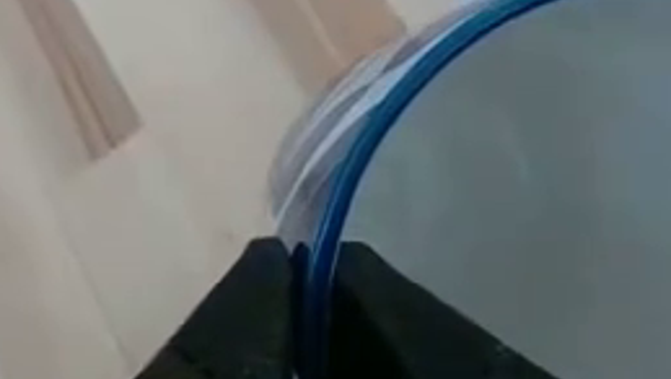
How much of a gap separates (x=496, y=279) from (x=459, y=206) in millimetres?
12

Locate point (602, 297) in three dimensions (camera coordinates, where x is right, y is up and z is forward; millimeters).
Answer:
(37, -15, 125)

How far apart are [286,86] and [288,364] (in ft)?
0.604

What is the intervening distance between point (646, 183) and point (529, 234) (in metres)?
0.018

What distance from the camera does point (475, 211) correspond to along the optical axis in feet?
0.392

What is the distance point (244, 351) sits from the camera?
0.075 m

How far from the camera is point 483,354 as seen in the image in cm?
7.7

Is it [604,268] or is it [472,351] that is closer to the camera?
[472,351]

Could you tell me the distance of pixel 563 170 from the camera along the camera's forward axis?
0.121m

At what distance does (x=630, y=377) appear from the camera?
0.125 metres

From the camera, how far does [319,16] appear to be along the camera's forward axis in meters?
0.258

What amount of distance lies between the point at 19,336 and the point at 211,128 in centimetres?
9.1

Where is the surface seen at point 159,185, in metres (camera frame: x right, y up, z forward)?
(-0.056, 0.001, 0.260)

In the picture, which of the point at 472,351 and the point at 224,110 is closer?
the point at 472,351

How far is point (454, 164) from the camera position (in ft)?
0.384

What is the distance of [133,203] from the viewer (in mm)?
261

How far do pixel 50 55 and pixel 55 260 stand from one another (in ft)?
0.241

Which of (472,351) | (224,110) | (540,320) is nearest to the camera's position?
(472,351)

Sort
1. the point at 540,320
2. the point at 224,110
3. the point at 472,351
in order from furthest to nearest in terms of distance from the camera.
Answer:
the point at 224,110 > the point at 540,320 > the point at 472,351

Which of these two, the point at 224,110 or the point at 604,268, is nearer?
the point at 604,268

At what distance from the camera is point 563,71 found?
4.59 inches

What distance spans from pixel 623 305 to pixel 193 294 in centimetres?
15.0

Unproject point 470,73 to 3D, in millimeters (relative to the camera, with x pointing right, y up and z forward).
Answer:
(18, 16, 114)
